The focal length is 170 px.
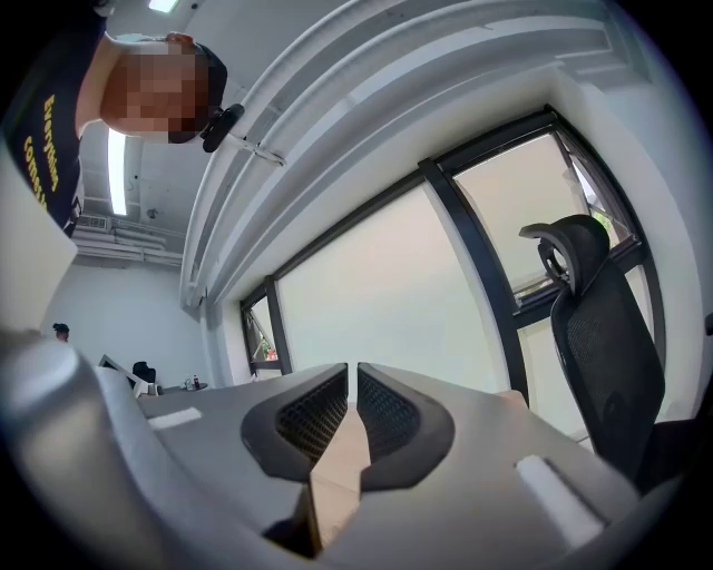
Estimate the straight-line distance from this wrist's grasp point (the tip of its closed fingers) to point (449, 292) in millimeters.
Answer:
820

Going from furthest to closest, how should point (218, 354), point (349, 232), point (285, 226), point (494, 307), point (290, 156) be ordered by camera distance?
point (218, 354), point (349, 232), point (285, 226), point (290, 156), point (494, 307)

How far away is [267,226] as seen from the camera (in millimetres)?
1182

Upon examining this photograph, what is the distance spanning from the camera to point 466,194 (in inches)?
27.82

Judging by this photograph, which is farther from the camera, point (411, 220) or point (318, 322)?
point (318, 322)

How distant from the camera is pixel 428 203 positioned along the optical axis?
0.86 metres

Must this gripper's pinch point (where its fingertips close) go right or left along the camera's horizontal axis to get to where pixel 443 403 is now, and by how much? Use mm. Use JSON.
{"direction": "right", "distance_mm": 44}

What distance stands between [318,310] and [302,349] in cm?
41.4

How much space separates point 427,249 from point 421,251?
0.101 feet

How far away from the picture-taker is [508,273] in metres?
0.63

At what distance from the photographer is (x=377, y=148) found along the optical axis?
65.0 cm

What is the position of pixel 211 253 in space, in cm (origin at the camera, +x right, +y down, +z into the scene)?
(-132.2, -25.3, 123.5)

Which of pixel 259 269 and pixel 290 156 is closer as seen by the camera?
pixel 290 156

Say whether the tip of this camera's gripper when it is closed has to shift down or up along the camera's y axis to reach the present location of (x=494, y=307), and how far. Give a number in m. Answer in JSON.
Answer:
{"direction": "down", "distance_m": 0.057}

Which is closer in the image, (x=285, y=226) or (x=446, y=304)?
(x=446, y=304)

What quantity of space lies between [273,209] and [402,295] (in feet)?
3.53

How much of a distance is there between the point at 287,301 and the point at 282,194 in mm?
940

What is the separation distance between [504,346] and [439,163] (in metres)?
0.93

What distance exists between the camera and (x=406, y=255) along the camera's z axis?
0.92m

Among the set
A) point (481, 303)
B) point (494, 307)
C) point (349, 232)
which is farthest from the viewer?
point (349, 232)

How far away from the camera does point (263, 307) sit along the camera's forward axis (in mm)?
1893

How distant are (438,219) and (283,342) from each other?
5.212ft

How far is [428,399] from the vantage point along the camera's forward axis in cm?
6.3

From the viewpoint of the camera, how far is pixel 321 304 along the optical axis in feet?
4.14

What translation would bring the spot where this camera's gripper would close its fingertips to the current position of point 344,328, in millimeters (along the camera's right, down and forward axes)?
(-75, 276, 1018)

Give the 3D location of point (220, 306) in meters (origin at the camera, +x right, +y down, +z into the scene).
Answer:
(-1.897, 0.357, 1.945)

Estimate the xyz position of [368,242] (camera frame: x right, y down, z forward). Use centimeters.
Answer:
(7.4, -25.2, 106.5)
